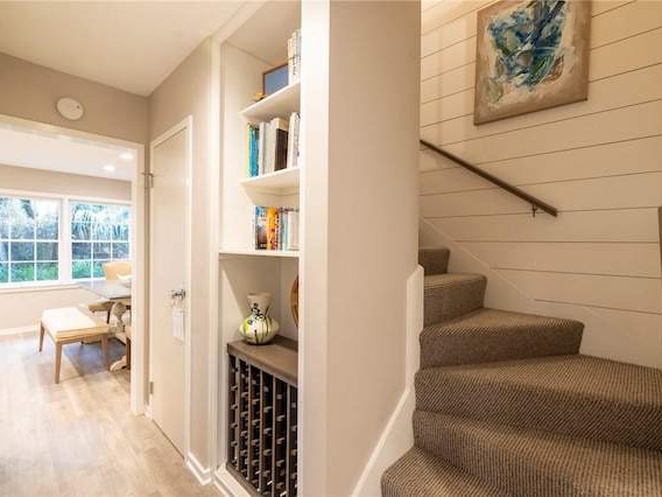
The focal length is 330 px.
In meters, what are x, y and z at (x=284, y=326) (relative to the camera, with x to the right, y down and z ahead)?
(-0.30, 0.50, 2.14)

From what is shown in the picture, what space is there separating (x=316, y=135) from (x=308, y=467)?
1180 millimetres

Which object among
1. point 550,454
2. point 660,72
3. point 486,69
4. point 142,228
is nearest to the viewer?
point 550,454

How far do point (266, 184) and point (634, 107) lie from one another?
75.4 inches

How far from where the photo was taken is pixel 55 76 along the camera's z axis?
218 centimetres

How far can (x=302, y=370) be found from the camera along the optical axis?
3.99 ft

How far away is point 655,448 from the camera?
1.16 metres

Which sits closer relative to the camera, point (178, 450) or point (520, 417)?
point (520, 417)

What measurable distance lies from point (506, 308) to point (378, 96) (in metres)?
1.50

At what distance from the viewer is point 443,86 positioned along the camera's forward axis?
2.33 m

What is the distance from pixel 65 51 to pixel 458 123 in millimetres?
2496

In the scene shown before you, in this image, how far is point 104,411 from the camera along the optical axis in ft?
8.78

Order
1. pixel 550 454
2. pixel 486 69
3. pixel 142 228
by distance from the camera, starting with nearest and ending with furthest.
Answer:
1. pixel 550 454
2. pixel 486 69
3. pixel 142 228

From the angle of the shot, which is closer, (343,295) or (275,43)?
(343,295)

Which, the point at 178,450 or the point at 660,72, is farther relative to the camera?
the point at 178,450

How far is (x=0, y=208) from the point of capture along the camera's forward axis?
4.86m

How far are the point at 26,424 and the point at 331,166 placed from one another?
3.08 metres

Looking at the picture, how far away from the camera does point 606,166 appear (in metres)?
1.70

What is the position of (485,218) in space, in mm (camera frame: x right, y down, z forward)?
(988, -190, 2128)

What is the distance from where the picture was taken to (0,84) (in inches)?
78.9

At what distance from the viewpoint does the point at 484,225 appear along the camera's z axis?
7.00ft

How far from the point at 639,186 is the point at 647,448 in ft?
3.82

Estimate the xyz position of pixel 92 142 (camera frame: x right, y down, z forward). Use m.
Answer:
(-1.69, -0.75, 2.36)
